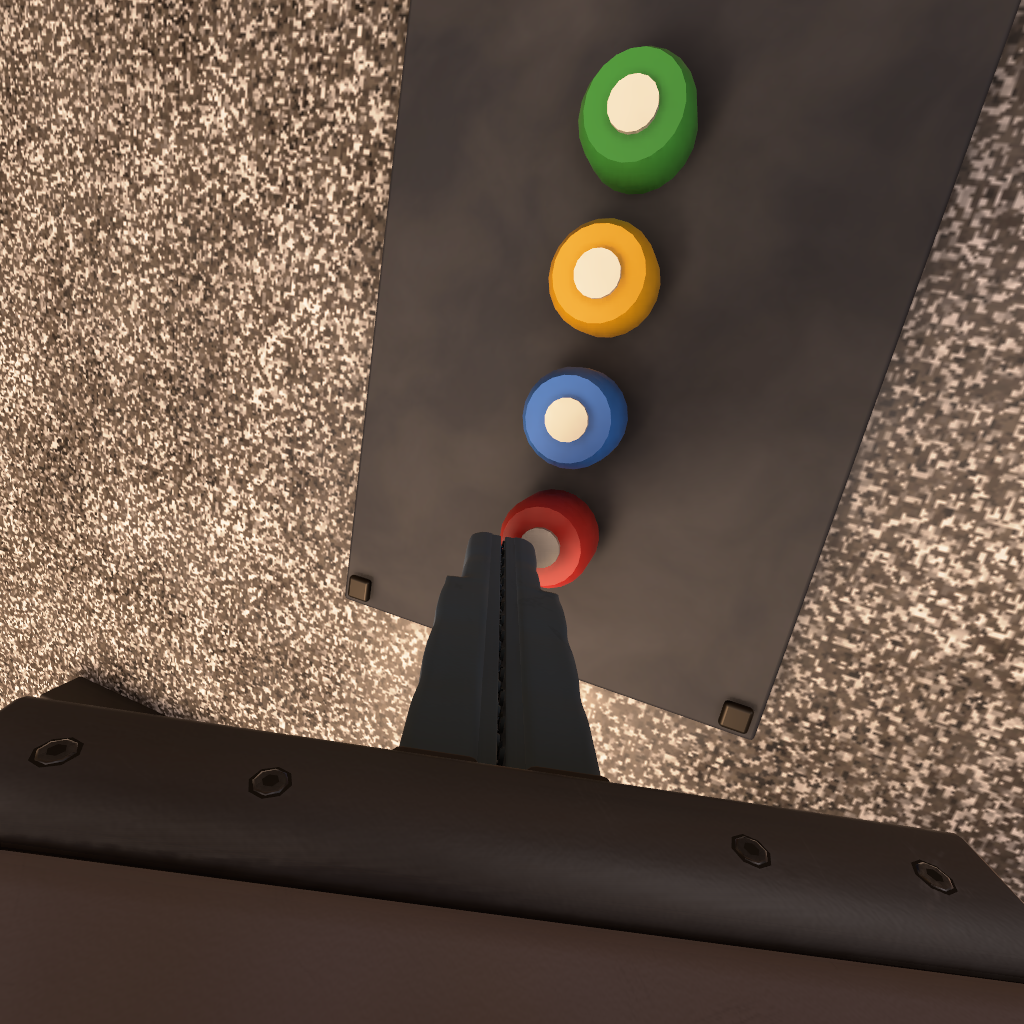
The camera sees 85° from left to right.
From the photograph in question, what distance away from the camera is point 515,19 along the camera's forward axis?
204 millimetres

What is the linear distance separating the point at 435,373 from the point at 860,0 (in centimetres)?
18.5

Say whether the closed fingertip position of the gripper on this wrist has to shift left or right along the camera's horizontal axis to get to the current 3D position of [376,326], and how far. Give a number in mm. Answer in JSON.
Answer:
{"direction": "left", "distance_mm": 54}

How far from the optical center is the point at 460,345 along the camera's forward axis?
0.775 feet

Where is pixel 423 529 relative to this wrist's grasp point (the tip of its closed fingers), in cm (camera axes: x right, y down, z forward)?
(-3.6, -1.2, 5.4)

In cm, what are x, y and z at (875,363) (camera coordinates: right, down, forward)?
(12.3, -5.0, 19.0)

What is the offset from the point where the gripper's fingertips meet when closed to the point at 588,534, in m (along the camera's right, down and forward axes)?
(0.035, -0.011, 0.009)

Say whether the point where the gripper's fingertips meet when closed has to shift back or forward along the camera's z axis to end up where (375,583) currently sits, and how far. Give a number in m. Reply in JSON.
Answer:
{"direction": "forward", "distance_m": 0.069}

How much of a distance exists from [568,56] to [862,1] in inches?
3.63

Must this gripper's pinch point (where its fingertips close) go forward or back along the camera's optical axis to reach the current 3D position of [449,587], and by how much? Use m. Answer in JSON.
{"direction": "back", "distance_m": 0.056}

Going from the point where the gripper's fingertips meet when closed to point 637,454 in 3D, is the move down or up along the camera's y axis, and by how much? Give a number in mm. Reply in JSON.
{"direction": "up", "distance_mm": 43}

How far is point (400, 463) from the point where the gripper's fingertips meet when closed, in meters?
0.080

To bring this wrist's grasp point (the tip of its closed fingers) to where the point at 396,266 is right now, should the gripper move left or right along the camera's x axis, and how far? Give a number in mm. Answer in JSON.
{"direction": "left", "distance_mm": 44}

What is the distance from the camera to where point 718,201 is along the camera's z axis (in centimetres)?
19.5

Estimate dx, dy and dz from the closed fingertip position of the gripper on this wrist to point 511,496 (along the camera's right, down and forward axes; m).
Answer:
(0.005, -0.027, 0.036)

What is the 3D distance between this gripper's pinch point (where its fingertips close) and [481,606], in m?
0.065

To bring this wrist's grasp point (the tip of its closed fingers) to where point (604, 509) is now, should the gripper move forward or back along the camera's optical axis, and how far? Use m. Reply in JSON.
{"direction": "forward", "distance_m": 0.024}

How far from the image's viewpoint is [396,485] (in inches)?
10.26

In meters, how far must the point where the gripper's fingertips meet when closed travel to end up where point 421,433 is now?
0.078

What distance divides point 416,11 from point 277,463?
0.212 meters
